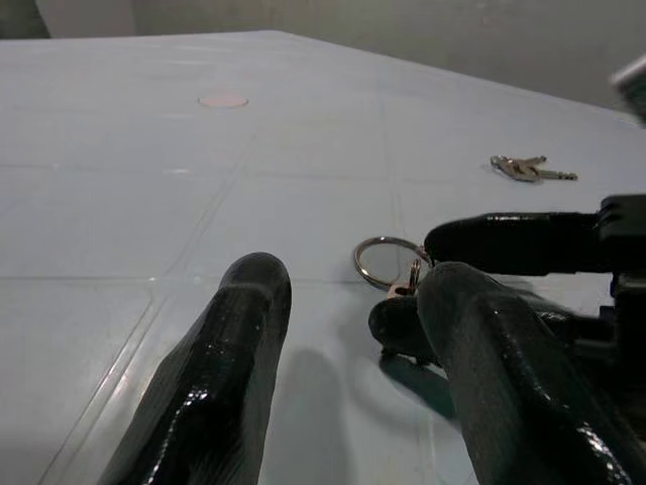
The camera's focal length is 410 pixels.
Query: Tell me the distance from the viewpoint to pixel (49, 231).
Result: about 21.4 cm
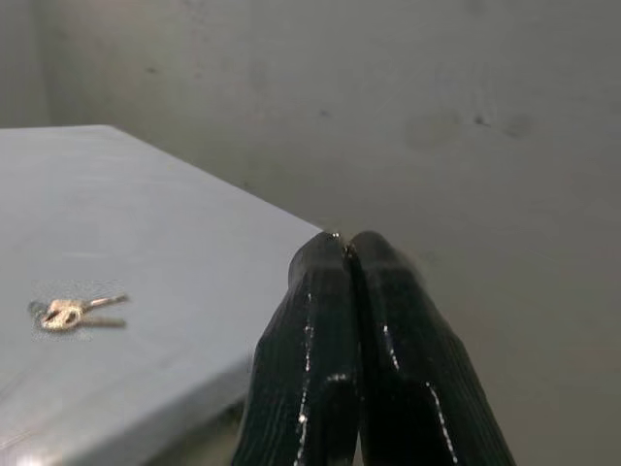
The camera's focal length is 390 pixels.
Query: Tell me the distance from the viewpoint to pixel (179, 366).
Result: about 27.0 cm
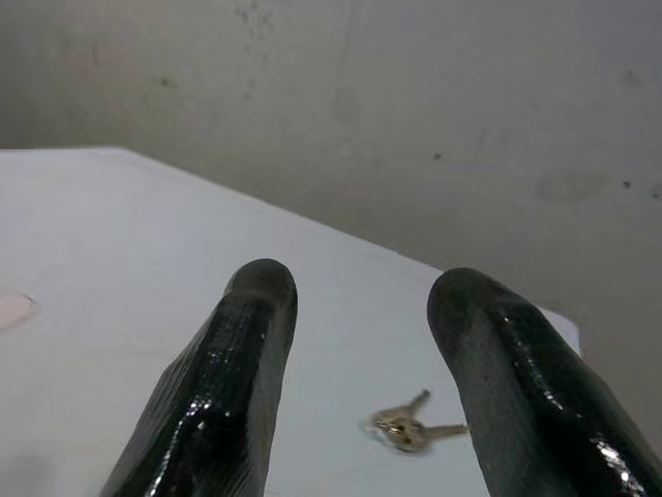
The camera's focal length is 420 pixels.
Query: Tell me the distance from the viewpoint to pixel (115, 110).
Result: about 94.7 cm
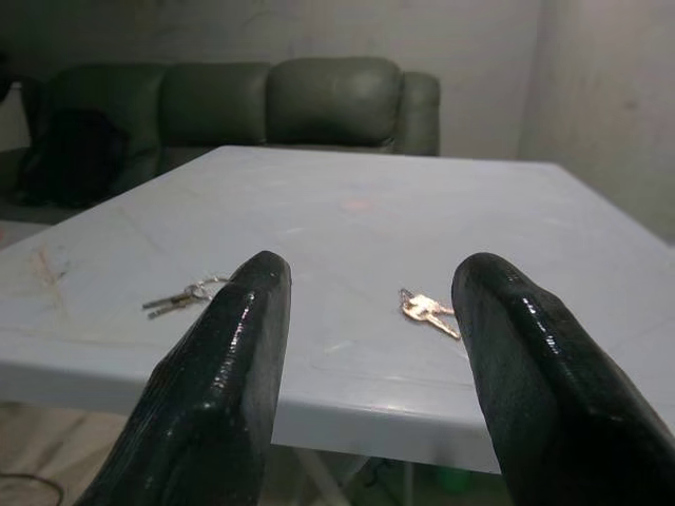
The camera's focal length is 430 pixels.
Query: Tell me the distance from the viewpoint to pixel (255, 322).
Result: about 6.9 cm
